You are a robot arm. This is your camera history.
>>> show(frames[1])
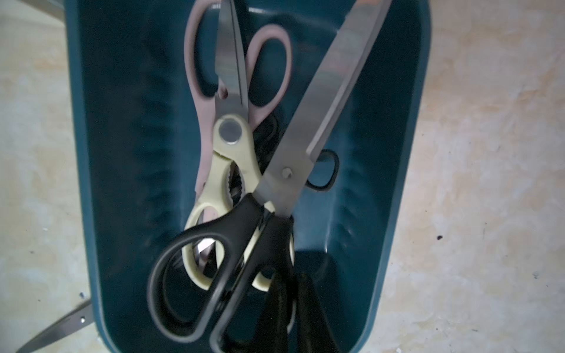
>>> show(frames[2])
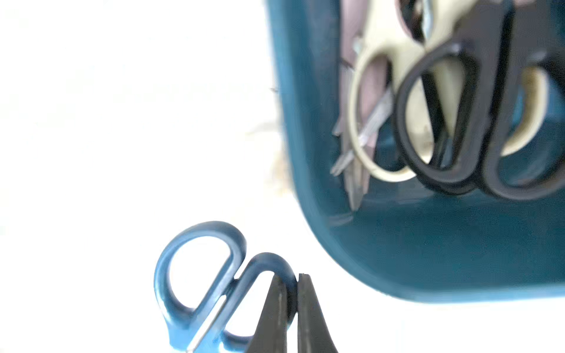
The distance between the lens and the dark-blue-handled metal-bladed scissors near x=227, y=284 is 0.090 m.
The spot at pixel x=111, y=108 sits 0.138 m from the camera.
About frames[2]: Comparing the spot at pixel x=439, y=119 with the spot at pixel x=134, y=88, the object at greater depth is the spot at pixel x=134, y=88.
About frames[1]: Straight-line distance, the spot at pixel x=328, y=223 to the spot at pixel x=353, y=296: 0.056 m.
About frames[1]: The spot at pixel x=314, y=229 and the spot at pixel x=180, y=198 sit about 0.118 m from each other.
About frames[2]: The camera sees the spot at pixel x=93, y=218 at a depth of 0.149 m.
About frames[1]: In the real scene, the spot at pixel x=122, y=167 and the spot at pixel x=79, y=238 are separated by 0.116 m, point to point.
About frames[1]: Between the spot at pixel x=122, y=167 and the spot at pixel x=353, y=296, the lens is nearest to the spot at pixel x=122, y=167.
